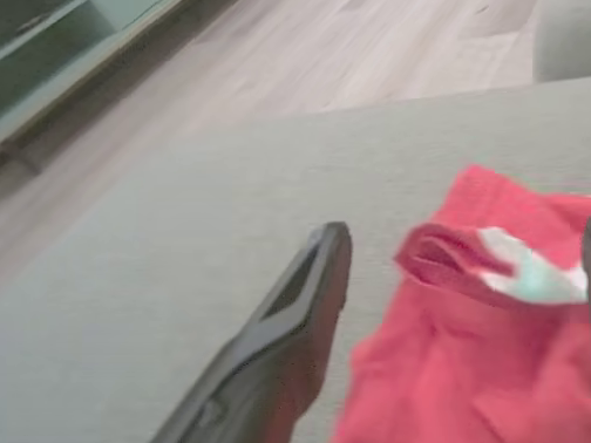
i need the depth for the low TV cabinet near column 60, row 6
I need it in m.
2.238
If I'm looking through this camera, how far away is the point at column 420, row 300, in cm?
18.6
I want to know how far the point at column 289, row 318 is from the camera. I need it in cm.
8.9
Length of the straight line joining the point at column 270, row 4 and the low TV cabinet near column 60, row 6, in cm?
71.1
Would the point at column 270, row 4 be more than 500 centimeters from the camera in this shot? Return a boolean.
false
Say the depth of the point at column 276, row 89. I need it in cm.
166.0
